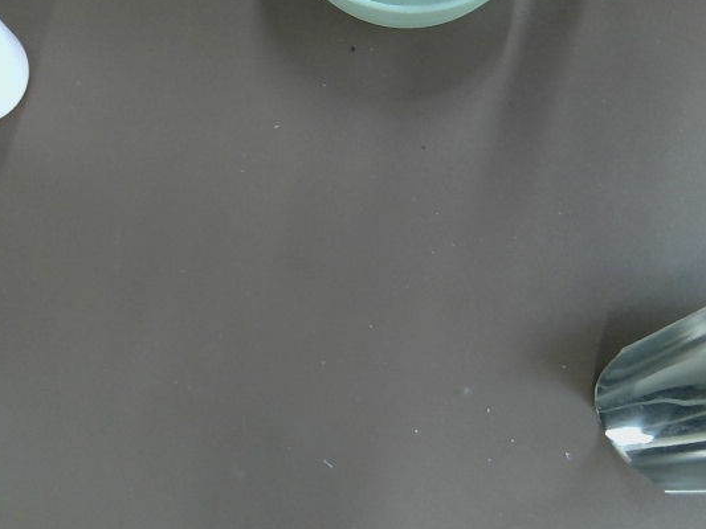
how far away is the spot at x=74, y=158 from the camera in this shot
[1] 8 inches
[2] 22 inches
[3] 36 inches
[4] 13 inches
4
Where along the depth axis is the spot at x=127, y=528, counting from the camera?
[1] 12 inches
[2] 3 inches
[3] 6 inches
1
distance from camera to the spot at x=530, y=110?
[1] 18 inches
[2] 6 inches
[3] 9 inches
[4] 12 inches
4
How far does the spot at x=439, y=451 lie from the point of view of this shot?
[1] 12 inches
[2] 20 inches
1
